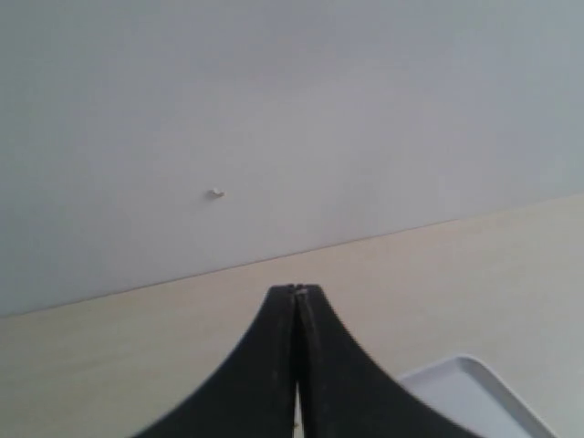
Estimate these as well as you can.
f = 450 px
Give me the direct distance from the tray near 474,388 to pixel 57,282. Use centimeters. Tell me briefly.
The actual distance between the tray near 474,388 and pixel 57,282 is close to 47.9 centimetres.

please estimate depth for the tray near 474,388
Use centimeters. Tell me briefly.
The distance from the camera to the tray near 474,388 is 48.5 centimetres.

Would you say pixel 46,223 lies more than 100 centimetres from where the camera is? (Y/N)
N

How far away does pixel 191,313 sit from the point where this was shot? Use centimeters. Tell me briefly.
The estimated depth of pixel 191,313 from the camera is 55.7 centimetres.

